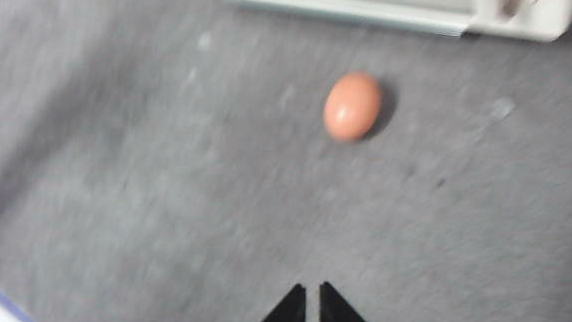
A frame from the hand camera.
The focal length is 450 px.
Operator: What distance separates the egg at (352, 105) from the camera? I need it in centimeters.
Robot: I'd say 35.6 centimeters.
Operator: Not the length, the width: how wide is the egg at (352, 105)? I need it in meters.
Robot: 0.043 meters
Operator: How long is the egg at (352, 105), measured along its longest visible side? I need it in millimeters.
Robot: I'd guess 61 millimeters.
